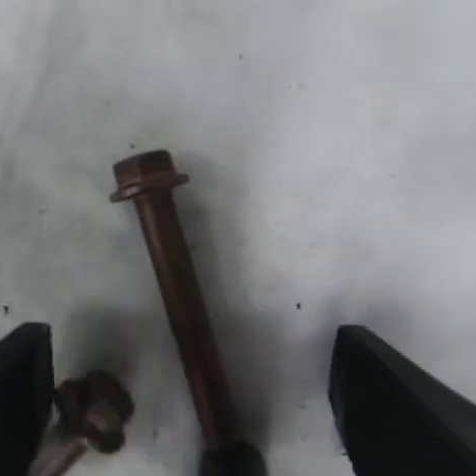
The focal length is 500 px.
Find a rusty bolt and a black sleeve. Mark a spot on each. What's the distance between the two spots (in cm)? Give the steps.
Rusty bolt: at (173, 282), depth: about 12.4 cm
Black sleeve: at (232, 473), depth: about 11.1 cm
Gap across the image: about 4.2 cm
Depth gap = 12.4 - 11.1 = 1.3 cm
Total distance = sqrt(gap across the image^2 + depth gap^2) = sqrt(4.2^2 + 1.3^2) = 4.4 cm
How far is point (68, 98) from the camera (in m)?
0.137
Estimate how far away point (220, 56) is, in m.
0.138
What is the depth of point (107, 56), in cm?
13.8
